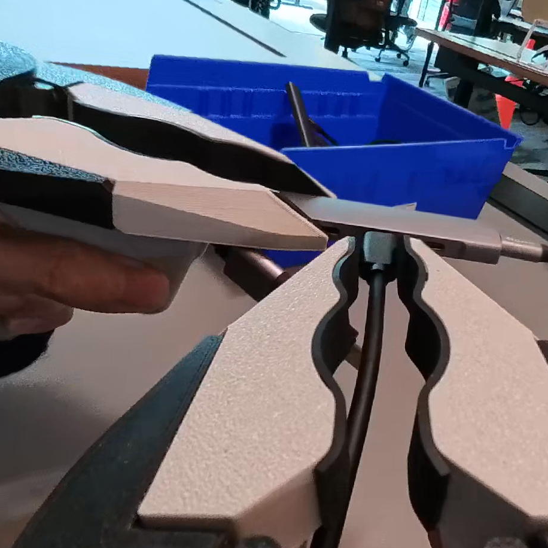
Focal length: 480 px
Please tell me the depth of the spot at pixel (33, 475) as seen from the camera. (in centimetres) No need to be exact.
Approx. 23 centimetres

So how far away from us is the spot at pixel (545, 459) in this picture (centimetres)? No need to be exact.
Approx. 6 centimetres

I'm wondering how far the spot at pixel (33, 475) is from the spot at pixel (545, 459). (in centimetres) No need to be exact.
Approx. 23 centimetres

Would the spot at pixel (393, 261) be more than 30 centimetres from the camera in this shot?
No

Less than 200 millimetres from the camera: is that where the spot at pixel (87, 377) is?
No

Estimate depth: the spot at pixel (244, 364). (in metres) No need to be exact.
Approx. 0.09 metres

